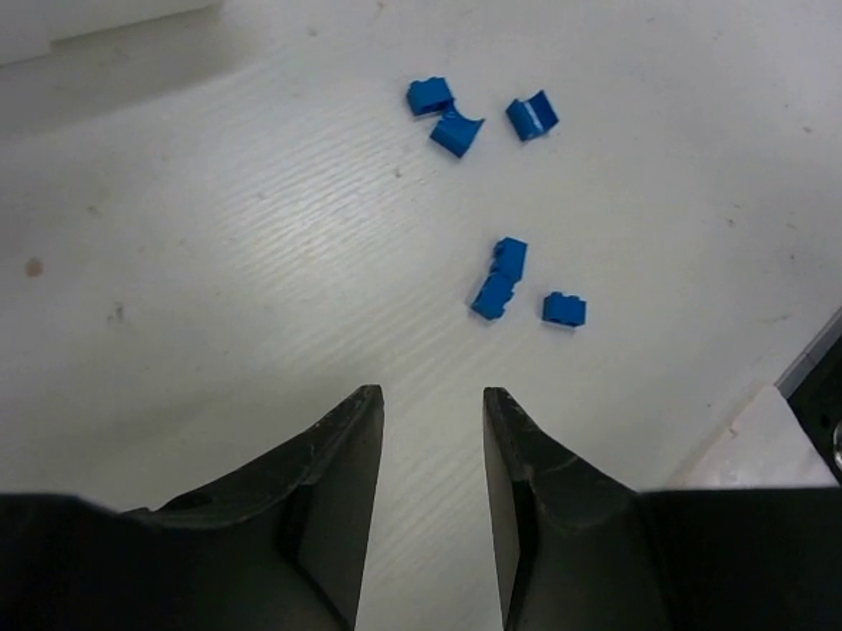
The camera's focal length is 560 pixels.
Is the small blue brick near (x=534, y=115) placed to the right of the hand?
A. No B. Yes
B
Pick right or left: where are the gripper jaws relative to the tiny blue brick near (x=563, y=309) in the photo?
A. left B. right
A
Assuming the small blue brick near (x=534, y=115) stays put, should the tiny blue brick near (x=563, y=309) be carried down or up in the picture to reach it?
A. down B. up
B
